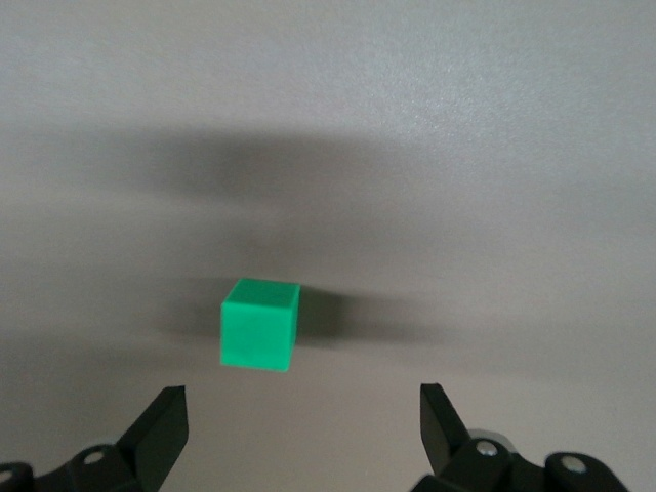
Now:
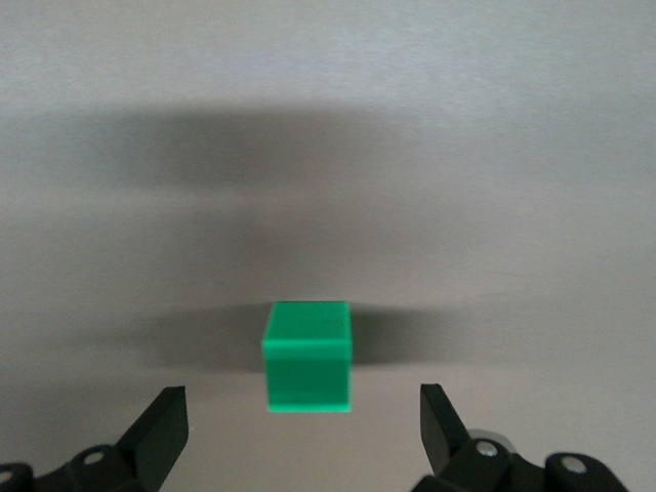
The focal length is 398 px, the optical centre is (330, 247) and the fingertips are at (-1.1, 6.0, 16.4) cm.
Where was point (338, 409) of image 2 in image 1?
[279, 367]
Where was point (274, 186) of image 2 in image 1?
[263, 194]
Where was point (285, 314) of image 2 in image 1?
[246, 286]
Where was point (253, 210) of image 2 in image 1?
[245, 214]
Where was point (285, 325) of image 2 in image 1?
[244, 293]
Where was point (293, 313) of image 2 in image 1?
[254, 286]
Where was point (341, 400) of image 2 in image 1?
[282, 358]
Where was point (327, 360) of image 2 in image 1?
[273, 323]
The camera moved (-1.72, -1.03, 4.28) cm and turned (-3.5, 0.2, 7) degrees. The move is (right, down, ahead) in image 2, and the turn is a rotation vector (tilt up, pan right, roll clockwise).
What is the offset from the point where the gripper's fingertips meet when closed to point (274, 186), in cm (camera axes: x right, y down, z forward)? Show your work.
Match in image 1: (263, 194)
Lens distortion: small
Without the rotation = (263, 194) rotated by (3.5, -0.2, -7) degrees = (253, 178)
Shift in x = 253 - 274 = -21 px
Pixels from centre = 253 - 330 = -77 px
Depth = (focal length × move right - pixels from centre × move ahead) / shift = (398 × (-1.72) - (-77) × 4.28) / (-21) = (-684.56 - (-329.56)) / (-21) = -355 / (-21) = 16.9 cm
Right of the camera = (x - centre x) × depth / focal length = (274 - 330) × 16.9 / 398 = -2.4 cm
Down from the camera = (y - centre y) × depth / focal length = (186 - 247) × 16.9 / 398 = -2.6 cm
From the fingertips = (right, down, depth) - fingertips = (-2.4, -2.6, 16.9) - (-1.1, 6.0, 16.4) = (-1.3, -8.6, 0.5) cm
Between the fingers? no
